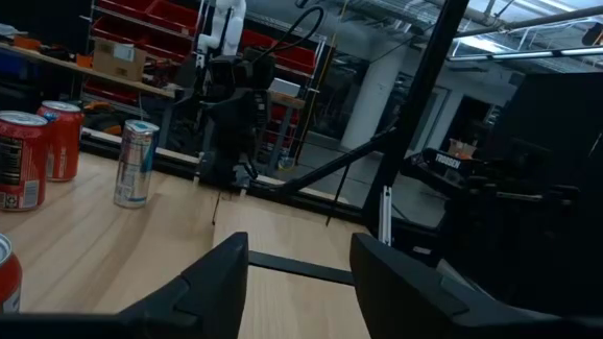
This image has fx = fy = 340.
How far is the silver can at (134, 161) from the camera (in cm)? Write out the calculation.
Real size ≈ 14.2 cm
Endpoints: (127, 207), (142, 121)
Apparent size = √((142 − 127)² + (207 − 121)²) = 87 px
Distance = focal length × real size ÷ apparent size = 340 × 14.2 ÷ 87 = 55.5 cm
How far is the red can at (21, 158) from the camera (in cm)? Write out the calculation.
Real size ≈ 12.8 cm
Endpoints: (21, 113), (21, 210)
Apparent size = 210 − 113 = 97 px
Distance = focal length × real size ÷ apparent size = 340 × 12.8 ÷ 97 = 44.9 cm
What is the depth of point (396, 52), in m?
4.70
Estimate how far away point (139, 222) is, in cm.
51.9
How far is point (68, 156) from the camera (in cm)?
55.7
